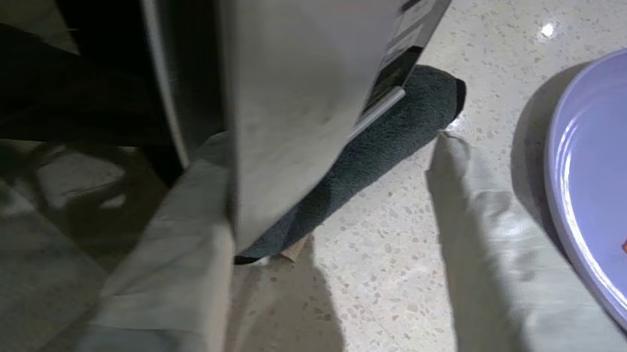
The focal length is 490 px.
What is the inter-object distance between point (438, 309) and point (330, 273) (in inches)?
2.13

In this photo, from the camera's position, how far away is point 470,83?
294 millimetres

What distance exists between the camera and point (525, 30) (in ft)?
1.046

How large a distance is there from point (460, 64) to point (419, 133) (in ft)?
0.243

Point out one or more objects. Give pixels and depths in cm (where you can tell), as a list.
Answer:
- dark grey cloth (387, 140): 24.4 cm
- silver handle strip (296, 64)

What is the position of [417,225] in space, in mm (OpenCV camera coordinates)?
(53, 25, 250)

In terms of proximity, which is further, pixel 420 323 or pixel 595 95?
pixel 595 95

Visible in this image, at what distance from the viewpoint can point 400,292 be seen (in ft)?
0.772

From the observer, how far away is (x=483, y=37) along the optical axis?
311mm

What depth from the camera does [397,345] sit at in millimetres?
225

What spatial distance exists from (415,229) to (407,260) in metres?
0.017

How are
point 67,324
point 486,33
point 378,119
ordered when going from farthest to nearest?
point 486,33 > point 378,119 > point 67,324

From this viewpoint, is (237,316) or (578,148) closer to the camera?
(237,316)

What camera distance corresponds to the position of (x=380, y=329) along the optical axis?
226mm

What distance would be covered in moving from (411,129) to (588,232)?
0.106 meters

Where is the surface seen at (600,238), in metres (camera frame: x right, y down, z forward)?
(0.147, 0.032, 0.254)

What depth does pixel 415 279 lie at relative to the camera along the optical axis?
0.783ft

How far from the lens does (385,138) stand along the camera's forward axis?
0.798ft
